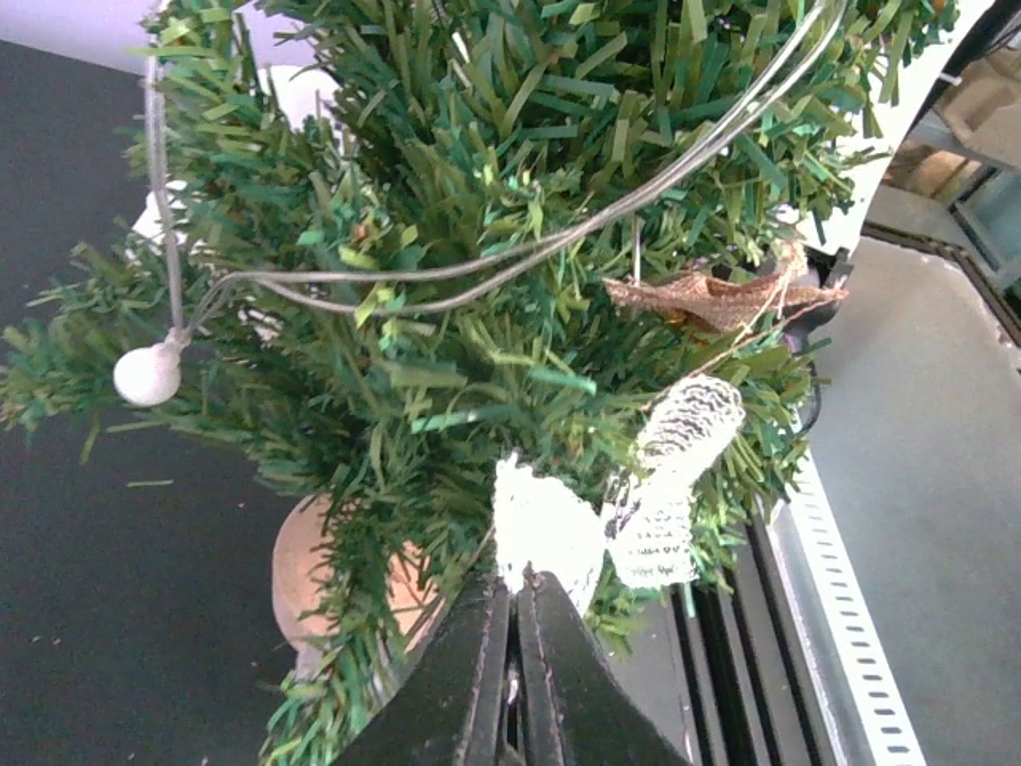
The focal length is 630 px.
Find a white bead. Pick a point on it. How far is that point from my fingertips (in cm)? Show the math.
Where the fingertips would meet: pixel (516, 603), depth: about 9.6 cm
White bead: pixel (147, 374), depth: about 16.3 cm
Ahead = object depth - fingertip depth = 16.3 - 9.6 = 6.7 cm
Right of the fingertips: about -9.6 cm
Down from the fingertips: about -3.7 cm
Straight-line distance = sqrt(ahead^2 + right^2 + down^2) = sqrt(6.7^2 + (-9.6)^2 + (-3.7)^2) = 12.3 cm
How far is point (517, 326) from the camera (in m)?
0.102
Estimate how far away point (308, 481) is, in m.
0.213
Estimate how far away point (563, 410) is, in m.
0.109
